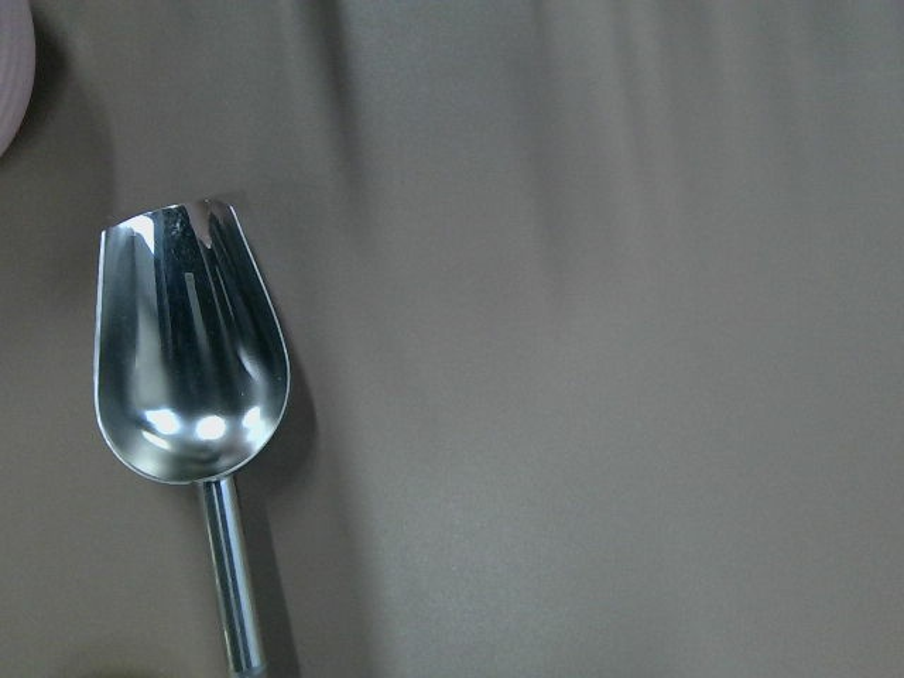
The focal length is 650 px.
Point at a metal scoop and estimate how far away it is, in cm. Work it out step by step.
Position in the image: (189, 346)
Endpoints: (105, 438), (269, 438)
Apparent span = 269 - 105 = 164 px
Real span ≈ 7.8 cm
Distance from the camera = focal length · real span / apparent span = 650 · 7.8 / 164 = 30.9 cm
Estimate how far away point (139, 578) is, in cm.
36.5
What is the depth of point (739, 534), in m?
0.364
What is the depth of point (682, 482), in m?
0.363
